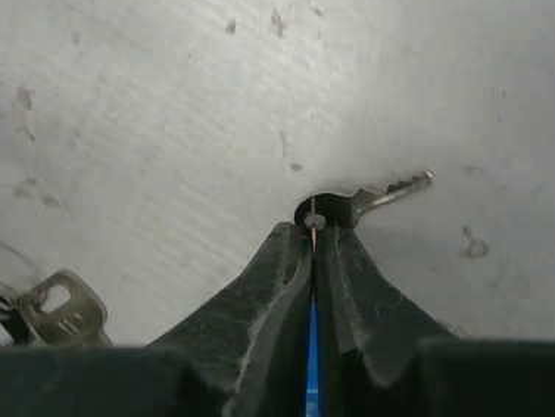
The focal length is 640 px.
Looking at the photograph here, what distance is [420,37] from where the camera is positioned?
128 millimetres

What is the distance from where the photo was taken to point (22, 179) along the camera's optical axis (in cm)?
17.5

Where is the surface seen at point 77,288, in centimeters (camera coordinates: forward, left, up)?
(18.4, 5.5, -2.2)

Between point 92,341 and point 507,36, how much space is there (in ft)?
0.451

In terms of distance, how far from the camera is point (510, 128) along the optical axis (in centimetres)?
13.0

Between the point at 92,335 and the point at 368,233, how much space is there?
0.087 metres

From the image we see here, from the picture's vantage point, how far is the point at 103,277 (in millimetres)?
180

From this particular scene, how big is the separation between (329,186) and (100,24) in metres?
0.065

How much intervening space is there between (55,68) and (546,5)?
0.114 metres

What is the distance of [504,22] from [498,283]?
0.194 feet

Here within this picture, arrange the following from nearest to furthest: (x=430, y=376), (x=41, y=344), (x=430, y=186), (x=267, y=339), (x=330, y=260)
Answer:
(x=430, y=376)
(x=267, y=339)
(x=330, y=260)
(x=430, y=186)
(x=41, y=344)

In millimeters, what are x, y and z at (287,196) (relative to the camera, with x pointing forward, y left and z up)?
(153, -3, 3)

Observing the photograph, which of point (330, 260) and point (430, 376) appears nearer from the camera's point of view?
point (430, 376)

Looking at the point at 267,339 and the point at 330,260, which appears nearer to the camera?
the point at 267,339

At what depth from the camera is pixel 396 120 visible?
137mm

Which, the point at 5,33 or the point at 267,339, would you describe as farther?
the point at 5,33

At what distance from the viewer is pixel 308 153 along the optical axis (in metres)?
0.147

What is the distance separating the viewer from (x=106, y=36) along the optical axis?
151 millimetres

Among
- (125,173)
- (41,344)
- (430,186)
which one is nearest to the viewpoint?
(430,186)

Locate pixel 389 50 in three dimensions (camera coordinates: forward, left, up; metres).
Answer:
(0.132, -0.024, 0.033)

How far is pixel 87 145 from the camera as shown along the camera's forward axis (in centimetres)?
16.5

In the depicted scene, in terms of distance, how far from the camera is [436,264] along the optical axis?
0.148 meters

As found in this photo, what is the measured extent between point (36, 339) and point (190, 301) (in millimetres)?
52
